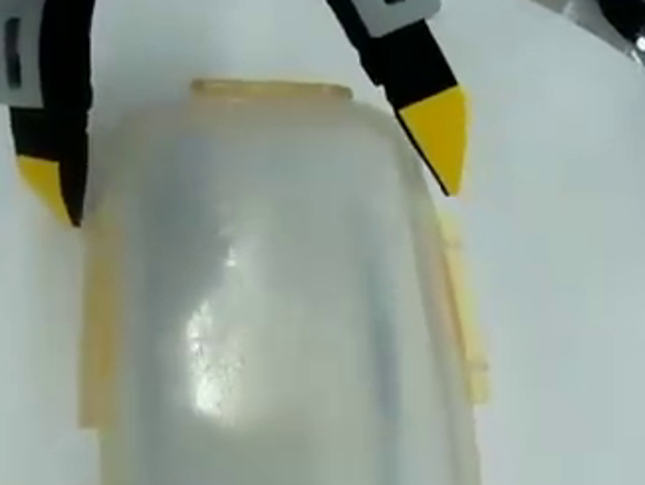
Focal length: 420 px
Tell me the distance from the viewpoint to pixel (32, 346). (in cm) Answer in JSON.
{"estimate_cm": 15.3}
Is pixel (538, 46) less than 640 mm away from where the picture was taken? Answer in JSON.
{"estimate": true}
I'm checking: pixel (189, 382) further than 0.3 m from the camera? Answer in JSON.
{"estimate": false}
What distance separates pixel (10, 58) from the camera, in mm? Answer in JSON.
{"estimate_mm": 100}
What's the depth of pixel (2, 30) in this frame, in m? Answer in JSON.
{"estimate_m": 0.092}
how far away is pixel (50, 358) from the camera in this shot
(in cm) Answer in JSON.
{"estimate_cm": 15.2}
